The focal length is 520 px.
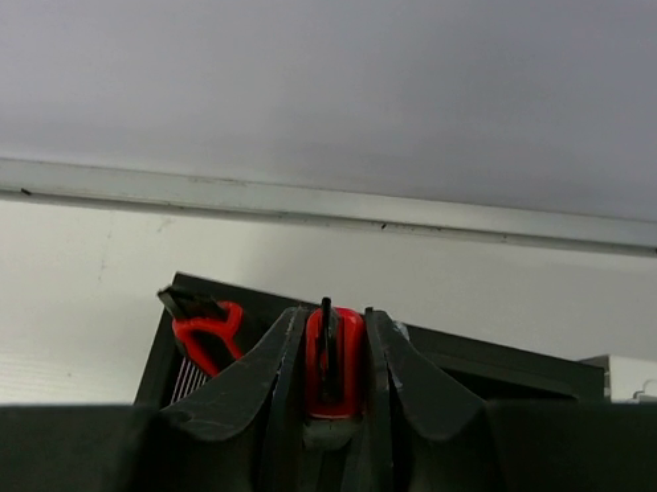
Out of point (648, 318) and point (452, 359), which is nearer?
point (452, 359)

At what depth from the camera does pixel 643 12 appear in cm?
21.8

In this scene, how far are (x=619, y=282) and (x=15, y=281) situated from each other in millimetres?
416

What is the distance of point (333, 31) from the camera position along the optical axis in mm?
243

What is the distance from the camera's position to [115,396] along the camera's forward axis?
0.32m

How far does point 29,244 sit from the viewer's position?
0.35 meters

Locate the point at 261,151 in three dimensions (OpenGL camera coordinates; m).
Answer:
(-0.044, 0.063, -0.347)

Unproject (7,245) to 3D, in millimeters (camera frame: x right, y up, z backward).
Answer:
(-213, 0, -346)

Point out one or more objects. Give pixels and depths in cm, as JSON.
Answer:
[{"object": "black container", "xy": [498, 359], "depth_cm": 21.8}, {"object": "red-black utility knife", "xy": [331, 363], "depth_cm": 12.2}]

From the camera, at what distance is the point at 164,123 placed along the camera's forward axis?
0.33m

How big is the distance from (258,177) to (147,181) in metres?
0.08

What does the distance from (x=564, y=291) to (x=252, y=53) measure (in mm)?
266

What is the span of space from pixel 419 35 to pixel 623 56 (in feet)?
0.32

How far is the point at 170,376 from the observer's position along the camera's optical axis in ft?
0.68

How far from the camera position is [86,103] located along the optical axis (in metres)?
0.31

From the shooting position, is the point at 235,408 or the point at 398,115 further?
the point at 398,115

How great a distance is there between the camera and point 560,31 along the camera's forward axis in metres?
0.23

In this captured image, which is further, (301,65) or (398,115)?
(398,115)
